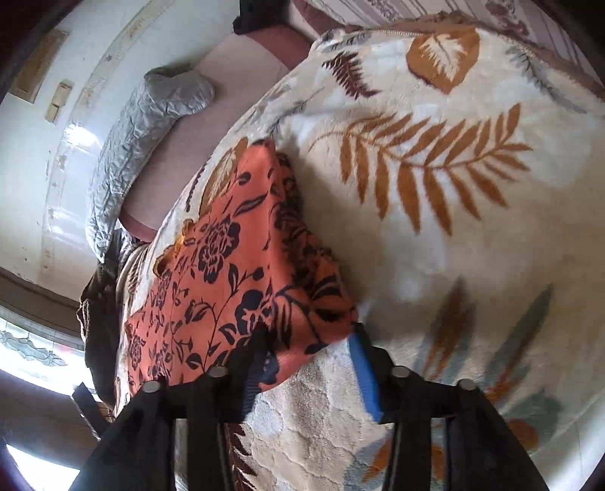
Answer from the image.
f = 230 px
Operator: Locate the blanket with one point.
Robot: <434, 226>
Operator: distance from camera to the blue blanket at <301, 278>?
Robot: No blue blanket in this image.
